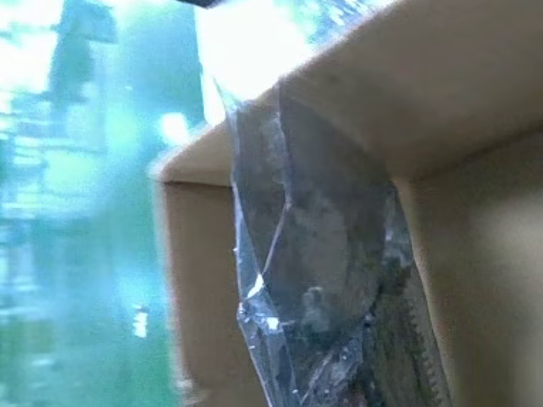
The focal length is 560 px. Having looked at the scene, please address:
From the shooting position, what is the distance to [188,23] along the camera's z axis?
624mm

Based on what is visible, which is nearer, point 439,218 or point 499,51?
point 499,51

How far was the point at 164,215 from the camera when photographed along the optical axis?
0.277m

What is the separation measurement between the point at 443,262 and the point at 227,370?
0.145 metres

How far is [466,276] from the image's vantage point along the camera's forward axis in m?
0.318

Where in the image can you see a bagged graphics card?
(337, 342)

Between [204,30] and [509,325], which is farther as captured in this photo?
[204,30]

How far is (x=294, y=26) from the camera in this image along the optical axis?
408mm

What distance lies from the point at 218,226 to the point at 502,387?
0.175 m

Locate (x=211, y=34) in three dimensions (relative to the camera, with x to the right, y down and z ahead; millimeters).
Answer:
(-58, -164, 549)

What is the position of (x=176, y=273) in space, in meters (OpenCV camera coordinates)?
(-0.046, 0.034, 0.269)

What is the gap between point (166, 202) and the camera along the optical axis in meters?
0.278

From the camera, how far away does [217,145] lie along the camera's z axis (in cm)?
25.3

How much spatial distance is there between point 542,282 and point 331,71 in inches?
6.67

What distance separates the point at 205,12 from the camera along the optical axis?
1.837 feet

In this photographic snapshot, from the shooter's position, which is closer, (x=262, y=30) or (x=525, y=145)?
(x=525, y=145)

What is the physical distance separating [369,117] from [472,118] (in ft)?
0.179

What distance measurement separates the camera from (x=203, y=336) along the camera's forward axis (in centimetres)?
26.7
